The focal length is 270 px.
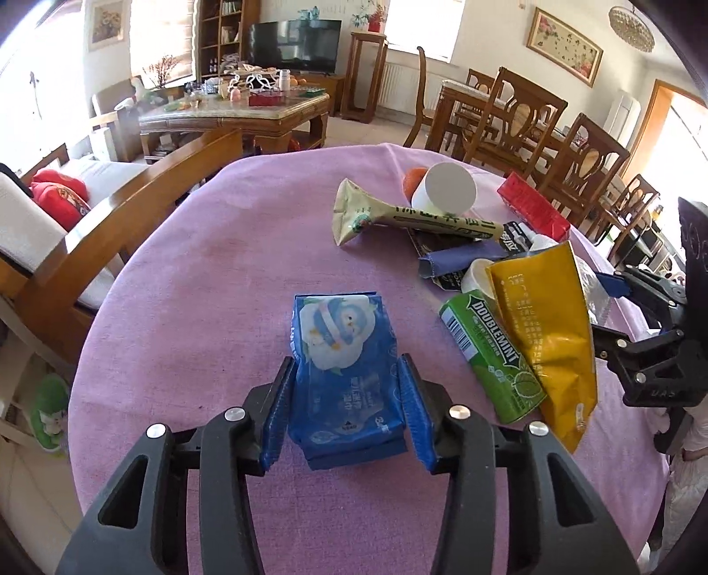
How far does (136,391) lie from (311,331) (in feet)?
0.33

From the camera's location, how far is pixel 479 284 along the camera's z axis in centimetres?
16.1

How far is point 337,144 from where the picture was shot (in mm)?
2083

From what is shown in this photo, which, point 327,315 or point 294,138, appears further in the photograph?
point 294,138

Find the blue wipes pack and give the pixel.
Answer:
(343,371)

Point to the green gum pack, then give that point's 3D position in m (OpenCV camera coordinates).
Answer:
[491,354], at (0.077, 0.031, 0.131)

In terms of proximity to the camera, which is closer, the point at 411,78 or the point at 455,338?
the point at 455,338

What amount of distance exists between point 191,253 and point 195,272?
1.9cm

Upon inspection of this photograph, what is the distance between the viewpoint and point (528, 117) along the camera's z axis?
3.386ft

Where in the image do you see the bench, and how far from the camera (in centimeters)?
[221, 265], 16.2 centimeters

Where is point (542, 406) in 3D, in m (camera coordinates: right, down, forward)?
(0.116, 0.065, 0.122)

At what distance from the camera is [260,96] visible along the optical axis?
130.2 cm

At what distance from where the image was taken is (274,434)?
0.245 ft

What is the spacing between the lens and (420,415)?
0.08 m

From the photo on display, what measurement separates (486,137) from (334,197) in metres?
1.70

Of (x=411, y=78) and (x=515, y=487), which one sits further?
(x=411, y=78)

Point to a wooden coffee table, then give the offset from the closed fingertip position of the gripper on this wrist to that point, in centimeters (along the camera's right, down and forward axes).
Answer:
(239, 110), offset (-65.5, -115.4, 114.5)

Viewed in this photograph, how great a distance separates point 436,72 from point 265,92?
2233 millimetres

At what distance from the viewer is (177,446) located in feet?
0.20

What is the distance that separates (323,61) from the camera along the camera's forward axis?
2.32 meters

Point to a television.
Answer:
(294, 40)

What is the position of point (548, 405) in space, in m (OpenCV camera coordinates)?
(0.116, 0.063, 0.117)
